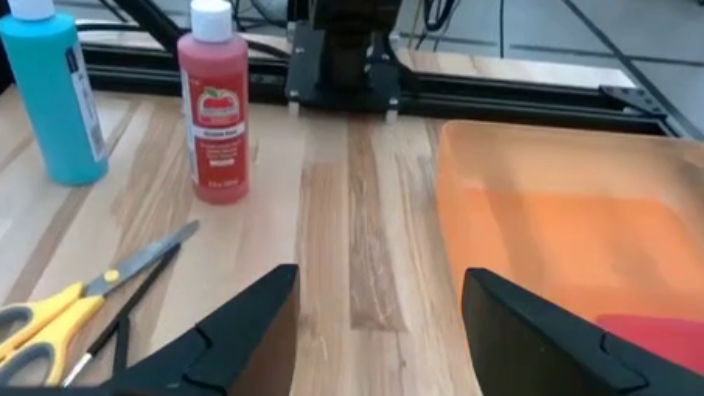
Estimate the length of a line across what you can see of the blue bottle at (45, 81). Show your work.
Real span ≈ 5.0 cm
Endpoints: (18, 90), (85, 68)
Span in the image = √((85 - 18)² + (90 - 68)²) = 71 px
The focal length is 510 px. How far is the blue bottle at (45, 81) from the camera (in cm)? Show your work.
Depth = focal length × real span / span in the image = 510 × 5.0 / 71 = 35.9 cm
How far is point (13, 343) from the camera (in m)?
0.30
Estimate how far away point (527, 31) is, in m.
3.41
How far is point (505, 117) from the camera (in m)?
0.58
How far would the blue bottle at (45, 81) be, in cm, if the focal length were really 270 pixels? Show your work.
Depth = focal length × real span / span in the image = 270 × 5.0 / 71 = 19.0 cm
